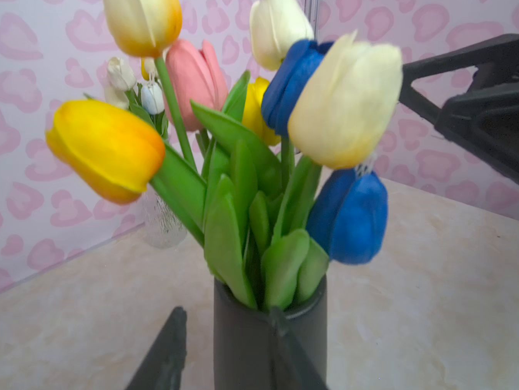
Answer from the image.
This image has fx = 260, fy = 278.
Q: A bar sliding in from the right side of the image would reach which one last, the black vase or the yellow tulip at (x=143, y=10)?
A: the yellow tulip
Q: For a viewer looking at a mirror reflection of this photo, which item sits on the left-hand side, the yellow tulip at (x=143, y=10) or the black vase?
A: the black vase
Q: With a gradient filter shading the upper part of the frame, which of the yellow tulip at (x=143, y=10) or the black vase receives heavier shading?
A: the yellow tulip
